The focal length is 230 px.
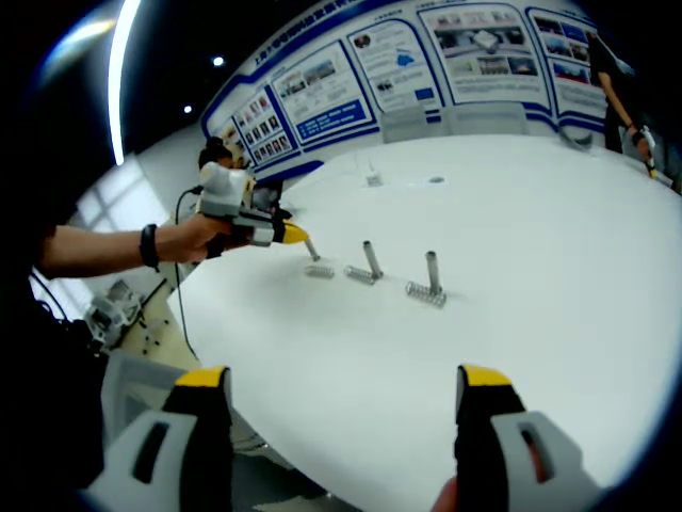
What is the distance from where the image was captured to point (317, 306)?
0.313m

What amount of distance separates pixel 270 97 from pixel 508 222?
3.196m

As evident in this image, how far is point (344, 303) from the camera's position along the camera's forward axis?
0.298 meters

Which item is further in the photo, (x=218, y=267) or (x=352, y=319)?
(x=218, y=267)

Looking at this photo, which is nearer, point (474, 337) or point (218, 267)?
point (474, 337)

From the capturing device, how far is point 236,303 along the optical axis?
399 millimetres

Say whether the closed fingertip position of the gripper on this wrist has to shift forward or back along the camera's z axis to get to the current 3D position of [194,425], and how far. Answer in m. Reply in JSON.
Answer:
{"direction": "back", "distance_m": 0.073}

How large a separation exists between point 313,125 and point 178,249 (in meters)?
2.708

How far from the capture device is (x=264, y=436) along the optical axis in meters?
0.178

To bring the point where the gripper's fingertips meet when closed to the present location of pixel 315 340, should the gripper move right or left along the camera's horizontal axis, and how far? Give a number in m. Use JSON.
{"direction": "left", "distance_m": 0.039}

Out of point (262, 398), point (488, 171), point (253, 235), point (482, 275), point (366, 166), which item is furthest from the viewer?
point (366, 166)

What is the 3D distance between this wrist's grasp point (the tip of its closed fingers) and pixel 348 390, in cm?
9.9

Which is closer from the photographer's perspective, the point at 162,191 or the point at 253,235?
the point at 253,235

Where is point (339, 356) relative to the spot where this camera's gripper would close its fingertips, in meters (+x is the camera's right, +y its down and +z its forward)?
(-0.010, 0.042, 0.110)

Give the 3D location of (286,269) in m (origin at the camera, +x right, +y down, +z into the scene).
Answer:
(-0.113, 0.010, 0.424)

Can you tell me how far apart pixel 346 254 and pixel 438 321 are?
207 mm

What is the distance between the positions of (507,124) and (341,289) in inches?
40.83

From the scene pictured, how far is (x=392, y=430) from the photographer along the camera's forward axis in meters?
0.153

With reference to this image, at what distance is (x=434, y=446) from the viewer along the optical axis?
0.418 feet

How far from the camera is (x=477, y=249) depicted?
0.913 feet

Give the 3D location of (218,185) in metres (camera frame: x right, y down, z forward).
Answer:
(-0.169, -0.106, 0.254)

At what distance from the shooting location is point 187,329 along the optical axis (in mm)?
397

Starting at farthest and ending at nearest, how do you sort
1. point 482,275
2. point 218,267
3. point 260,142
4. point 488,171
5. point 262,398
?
1. point 260,142
2. point 218,267
3. point 488,171
4. point 482,275
5. point 262,398

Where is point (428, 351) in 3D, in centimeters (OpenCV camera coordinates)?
(8.5, 8.8, 20.2)

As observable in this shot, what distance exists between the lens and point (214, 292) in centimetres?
47.1

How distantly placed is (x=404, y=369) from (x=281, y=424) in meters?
0.142

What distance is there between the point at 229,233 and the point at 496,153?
2.500 ft
